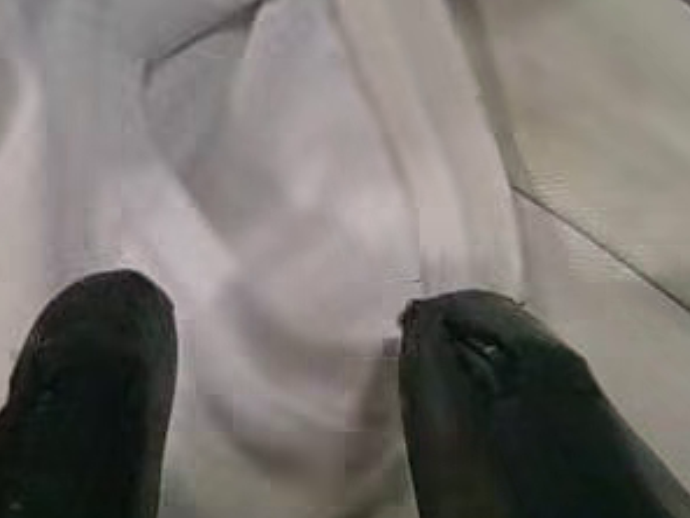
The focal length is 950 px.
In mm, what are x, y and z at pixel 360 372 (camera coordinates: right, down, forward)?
(2, 15, 127)

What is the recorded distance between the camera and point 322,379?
4.94 inches

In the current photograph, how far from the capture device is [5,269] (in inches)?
4.84

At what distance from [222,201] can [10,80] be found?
0.115ft

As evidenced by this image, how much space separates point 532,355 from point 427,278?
0.174 feet

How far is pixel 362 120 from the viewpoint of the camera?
0.145 m

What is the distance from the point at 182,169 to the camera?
0.141 metres

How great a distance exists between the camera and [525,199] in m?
0.142

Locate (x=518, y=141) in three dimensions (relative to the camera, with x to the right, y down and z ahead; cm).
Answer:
(2.5, -1.7, 14.3)

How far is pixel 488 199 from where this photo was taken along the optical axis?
0.138 meters

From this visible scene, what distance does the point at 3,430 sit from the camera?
0.230ft

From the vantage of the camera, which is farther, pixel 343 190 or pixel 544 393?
pixel 343 190

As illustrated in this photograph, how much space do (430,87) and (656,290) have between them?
0.137ft

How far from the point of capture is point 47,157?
128mm

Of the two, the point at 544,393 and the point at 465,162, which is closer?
the point at 544,393

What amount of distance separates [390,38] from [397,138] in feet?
0.051

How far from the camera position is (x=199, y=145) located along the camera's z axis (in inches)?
5.63

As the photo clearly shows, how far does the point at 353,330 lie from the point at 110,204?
4.0cm

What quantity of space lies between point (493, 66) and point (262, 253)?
44 mm

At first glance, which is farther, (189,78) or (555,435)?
(189,78)

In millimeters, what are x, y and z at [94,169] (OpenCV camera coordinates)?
(-36, -13, 135)
